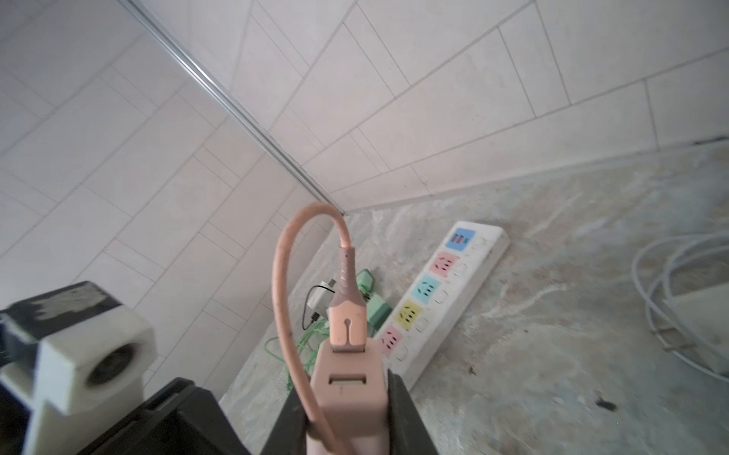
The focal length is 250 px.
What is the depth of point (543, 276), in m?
0.287
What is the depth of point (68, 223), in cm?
59.0
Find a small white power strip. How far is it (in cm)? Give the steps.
Pixel: (429, 310)
Edge pixels: (388, 368), (487, 225)
Size in pixels = √((487 − 388)² + (368 − 225)²) = 174 px
Real size ≈ 22.1 cm
Depth = focal length × real size ÷ size in pixels = 250 × 22.1 ÷ 174 = 31.8 cm
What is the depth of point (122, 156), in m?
0.636
